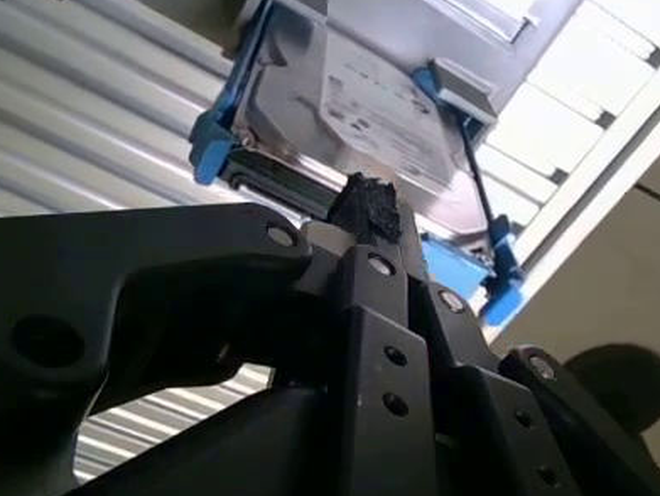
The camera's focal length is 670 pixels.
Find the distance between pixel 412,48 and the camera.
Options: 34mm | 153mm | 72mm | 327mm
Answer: 327mm
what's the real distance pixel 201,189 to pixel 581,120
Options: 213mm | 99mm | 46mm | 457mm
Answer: 213mm
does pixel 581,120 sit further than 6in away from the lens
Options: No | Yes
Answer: Yes
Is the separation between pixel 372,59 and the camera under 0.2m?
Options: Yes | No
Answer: No
